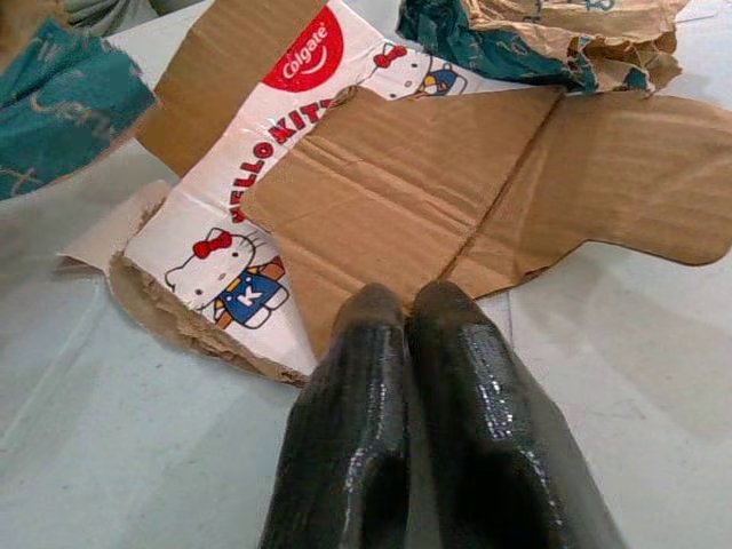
**Question:** How far back from the lens is the surface at (x=24, y=366)? Report lengths in mm.
**Answer:** 126 mm

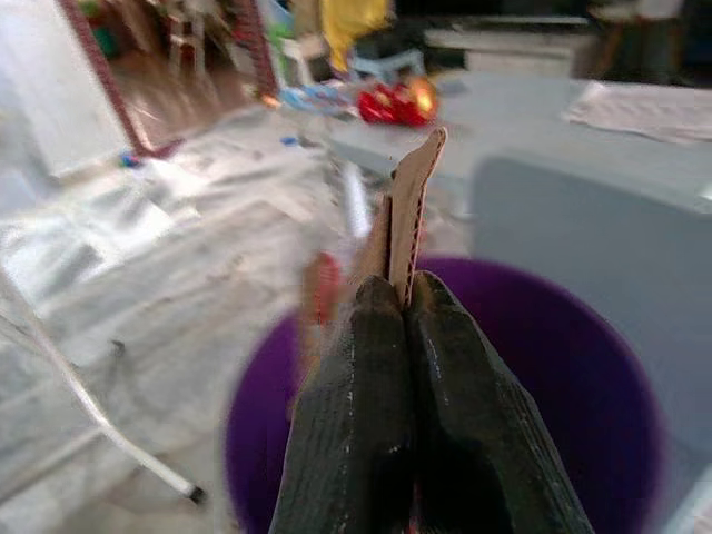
**Question:** How far back from the lens is the surface at (x=419, y=310)? Report lengths in mm.
**Answer:** 78 mm

